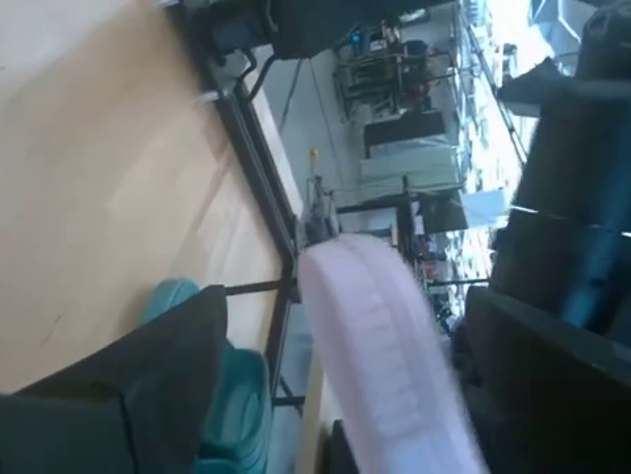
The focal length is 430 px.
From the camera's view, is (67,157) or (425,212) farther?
(425,212)

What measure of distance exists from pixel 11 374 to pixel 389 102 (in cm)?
452.4

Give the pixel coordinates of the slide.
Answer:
[383,349]

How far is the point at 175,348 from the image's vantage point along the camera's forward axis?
72 millimetres

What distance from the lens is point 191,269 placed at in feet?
1.381

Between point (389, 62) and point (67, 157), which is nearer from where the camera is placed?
point (67, 157)

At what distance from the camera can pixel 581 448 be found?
0.062 meters

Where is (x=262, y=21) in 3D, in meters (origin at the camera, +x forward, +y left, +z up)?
(0.456, 0.058, 0.231)

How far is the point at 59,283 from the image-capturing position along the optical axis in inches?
10.36

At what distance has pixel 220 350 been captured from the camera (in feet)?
0.320

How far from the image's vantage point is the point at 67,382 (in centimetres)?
5.8

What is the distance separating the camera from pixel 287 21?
17.57 inches

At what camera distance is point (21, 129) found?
0.804 feet

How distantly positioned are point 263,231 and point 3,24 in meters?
0.417

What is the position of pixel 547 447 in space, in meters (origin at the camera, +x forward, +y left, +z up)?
(0.069, -0.037, -0.033)

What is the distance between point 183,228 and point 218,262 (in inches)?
3.15

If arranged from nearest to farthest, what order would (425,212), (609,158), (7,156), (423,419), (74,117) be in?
1. (423,419)
2. (609,158)
3. (7,156)
4. (74,117)
5. (425,212)
